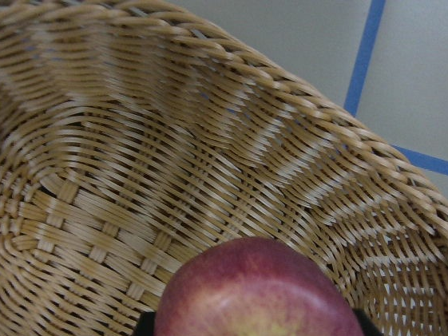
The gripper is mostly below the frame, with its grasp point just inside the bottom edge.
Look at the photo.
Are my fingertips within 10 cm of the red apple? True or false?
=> true
